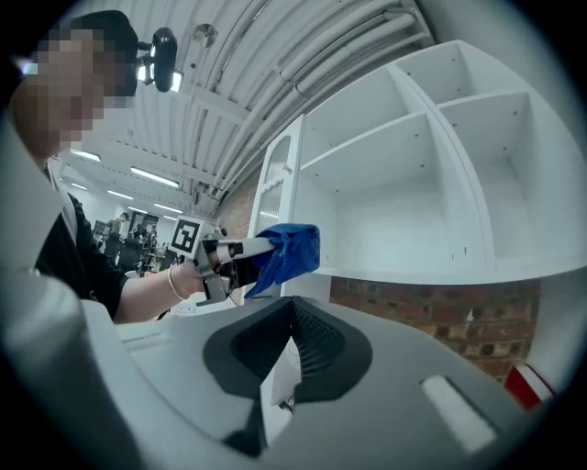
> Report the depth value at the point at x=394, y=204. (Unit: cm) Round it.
Approximately 41cm.
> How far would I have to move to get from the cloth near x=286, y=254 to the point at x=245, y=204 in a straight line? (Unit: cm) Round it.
Approximately 180cm.
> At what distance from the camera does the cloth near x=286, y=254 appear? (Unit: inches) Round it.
Approximately 8in.
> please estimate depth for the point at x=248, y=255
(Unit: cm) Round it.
Approximately 22cm.
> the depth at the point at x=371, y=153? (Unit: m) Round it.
Approximately 0.32m.
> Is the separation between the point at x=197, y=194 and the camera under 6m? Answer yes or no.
Yes.
